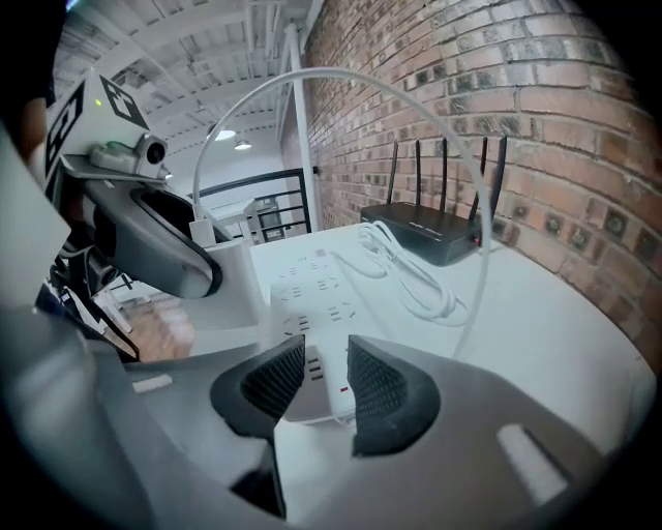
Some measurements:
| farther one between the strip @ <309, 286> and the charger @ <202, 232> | strip |
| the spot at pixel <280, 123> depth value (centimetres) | 317.4 |
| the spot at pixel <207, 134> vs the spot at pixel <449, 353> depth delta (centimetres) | 190.9 |
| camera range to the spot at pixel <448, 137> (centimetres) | 29.6 |
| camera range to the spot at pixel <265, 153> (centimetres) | 411.2 |
